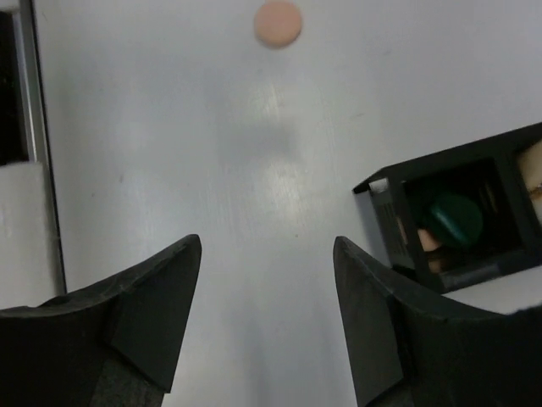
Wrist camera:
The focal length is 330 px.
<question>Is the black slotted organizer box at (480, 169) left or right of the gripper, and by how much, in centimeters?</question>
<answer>right by 17.6</answer>
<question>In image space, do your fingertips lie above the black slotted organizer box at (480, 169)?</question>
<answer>no</answer>
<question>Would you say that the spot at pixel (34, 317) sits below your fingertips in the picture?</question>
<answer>yes</answer>
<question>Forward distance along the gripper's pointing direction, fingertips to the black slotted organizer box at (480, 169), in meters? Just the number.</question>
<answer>0.120</answer>
